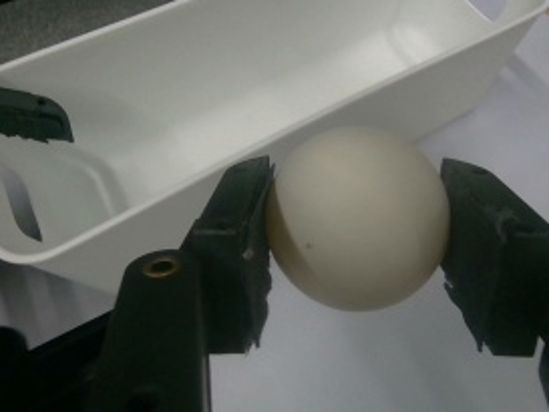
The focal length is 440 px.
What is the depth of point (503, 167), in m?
0.279
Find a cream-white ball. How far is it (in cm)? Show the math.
Pixel: (354, 218)
Opposite edges: (268, 219), (449, 219)
Span in pixels = 449 − 268 = 181 px
Physical span ≈ 3.7 cm
Distance = focal length × physical span ÷ span in pixels = 440 × 3.7 ÷ 181 = 9.0 cm
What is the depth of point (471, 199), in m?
0.083
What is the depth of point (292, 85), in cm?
30.5
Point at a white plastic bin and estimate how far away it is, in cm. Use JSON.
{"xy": [218, 81], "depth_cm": 27.1}
